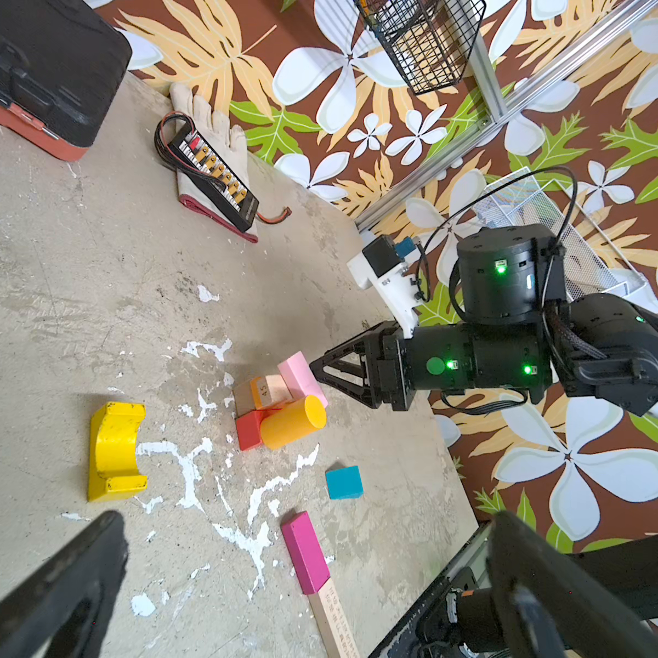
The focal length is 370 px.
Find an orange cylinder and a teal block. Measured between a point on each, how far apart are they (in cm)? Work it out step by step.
Orange cylinder: at (300, 419), depth ≈ 32.6 cm
Teal block: at (344, 481), depth ≈ 44.0 cm
Difference across the image ≈ 10.9 cm
Depth difference = 44.0 - 32.6 = 11.4 cm
Total distance = √(difference across the image² + depth difference²) = √(10.9² + 11.4²) = 15.8 cm
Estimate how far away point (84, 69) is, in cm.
34.9
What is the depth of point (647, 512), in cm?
60.5
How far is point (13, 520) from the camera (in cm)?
21.8
